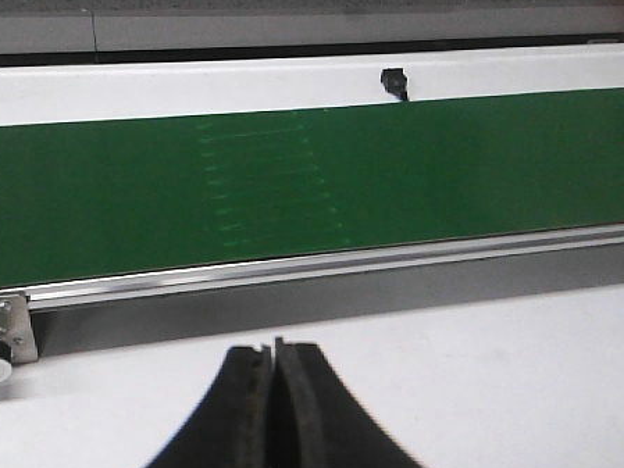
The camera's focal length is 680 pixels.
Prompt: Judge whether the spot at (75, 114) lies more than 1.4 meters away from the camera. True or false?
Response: false

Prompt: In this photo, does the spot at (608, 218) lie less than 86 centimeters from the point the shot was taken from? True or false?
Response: true

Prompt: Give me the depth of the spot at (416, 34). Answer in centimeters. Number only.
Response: 72.3

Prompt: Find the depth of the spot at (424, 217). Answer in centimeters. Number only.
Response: 45.7

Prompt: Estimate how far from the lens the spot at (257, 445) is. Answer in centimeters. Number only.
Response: 8.5

